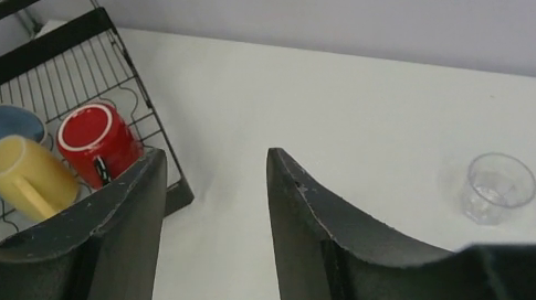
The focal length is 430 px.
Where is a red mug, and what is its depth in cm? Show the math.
Location: (97, 143)
Opposite edges: (71, 164), (123, 120)
Size in the image = sqrt((123 - 71)^2 + (164 - 120)^2) = 68 px
Physical size: about 7.9 cm
Distance = focal length * physical size / size in the image = 430 * 7.9 / 68 = 50.0 cm
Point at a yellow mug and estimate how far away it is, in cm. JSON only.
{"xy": [21, 169], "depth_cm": 49.5}
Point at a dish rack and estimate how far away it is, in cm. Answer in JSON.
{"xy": [75, 64], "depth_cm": 77.4}
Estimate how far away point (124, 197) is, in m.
0.097
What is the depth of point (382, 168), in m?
0.558
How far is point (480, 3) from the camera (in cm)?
54.4
